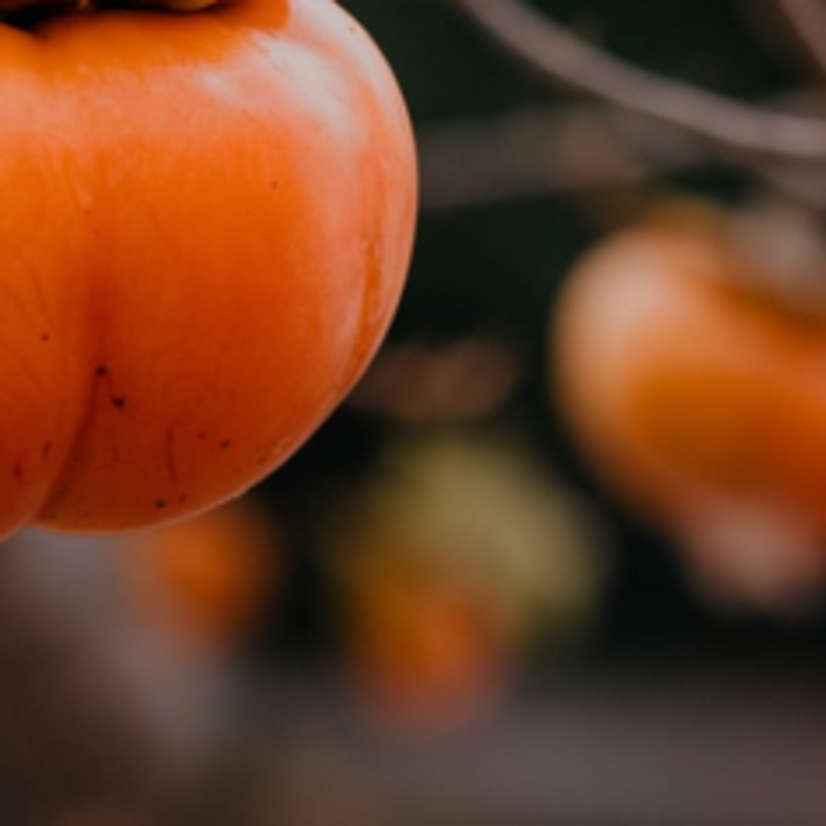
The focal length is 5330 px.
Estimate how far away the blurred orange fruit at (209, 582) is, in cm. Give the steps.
Opposite edges: (131, 594), (277, 546)
Actual size ≈ 6.5 cm
Size in the image = sqrt((277 - 131)^2 + (594 - 546)^2) = 154 px
Distance from the camera = focal length * actual size / size in the image = 5330 * 6.5 / 154 = 225.0 cm
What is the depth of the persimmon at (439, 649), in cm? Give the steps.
Opposite edges: (349, 640), (509, 641)
Actual size ≈ 6.6 cm
Size in the image = sqrt((509 - 349)^2 + (641 - 640)^2) = 160 px
Distance from the camera = focal length * actual size / size in the image = 5330 * 6.6 / 160 = 219.9 cm
